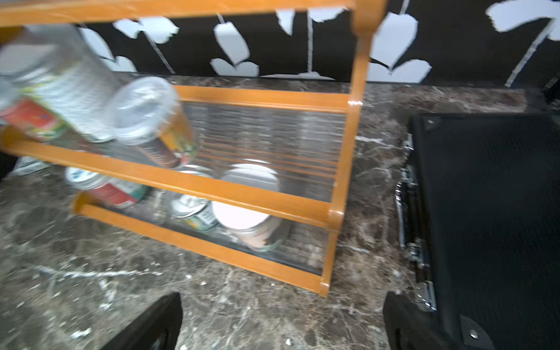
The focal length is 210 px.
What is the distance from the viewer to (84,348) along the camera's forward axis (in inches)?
11.94

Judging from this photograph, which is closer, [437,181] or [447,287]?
[447,287]

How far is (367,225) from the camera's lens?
320mm

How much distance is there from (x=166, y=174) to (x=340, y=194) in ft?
0.605

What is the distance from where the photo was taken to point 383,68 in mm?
465

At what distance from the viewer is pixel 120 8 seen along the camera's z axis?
115 mm

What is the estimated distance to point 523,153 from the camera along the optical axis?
0.885 ft

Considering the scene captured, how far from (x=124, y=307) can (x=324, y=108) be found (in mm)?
405

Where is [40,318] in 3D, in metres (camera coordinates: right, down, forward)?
(-0.398, 0.221, 0.338)

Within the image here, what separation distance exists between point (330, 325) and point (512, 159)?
30.7 cm

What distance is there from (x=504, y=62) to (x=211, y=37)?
613 mm

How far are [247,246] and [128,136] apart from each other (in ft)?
0.704

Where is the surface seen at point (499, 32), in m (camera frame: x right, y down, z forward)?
(0.373, -0.224, 0.363)

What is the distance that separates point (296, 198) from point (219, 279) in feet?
0.699

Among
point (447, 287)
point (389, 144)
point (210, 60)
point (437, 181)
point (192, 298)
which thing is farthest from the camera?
point (210, 60)

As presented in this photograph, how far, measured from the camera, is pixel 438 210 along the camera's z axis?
0.255 m

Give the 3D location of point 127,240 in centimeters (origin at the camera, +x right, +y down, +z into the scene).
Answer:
(-28.0, 11.4, 38.1)

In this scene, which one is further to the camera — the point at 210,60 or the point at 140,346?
the point at 210,60

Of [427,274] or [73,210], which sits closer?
[427,274]

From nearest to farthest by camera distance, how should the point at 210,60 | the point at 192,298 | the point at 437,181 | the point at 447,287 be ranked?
the point at 447,287 < the point at 437,181 < the point at 192,298 < the point at 210,60

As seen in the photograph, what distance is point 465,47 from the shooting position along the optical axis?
394mm

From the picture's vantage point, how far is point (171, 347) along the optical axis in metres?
0.084

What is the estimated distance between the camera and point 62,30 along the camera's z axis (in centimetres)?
22.0
